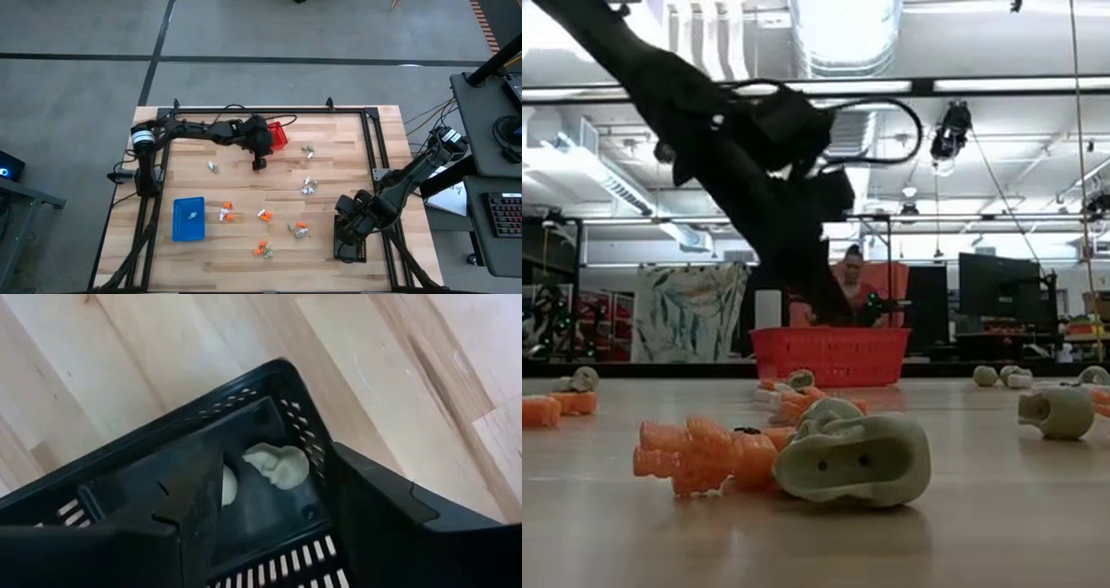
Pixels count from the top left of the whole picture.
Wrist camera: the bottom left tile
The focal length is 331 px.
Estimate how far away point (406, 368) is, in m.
0.17
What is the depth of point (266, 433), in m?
0.18
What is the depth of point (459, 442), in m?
0.18
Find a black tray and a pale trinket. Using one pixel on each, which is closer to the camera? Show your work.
Black tray: at (162, 427), depth ≈ 13.2 cm
Pale trinket: at (278, 467), depth ≈ 16.9 cm
Comparison: 13.2 < 16.9
Closer: black tray
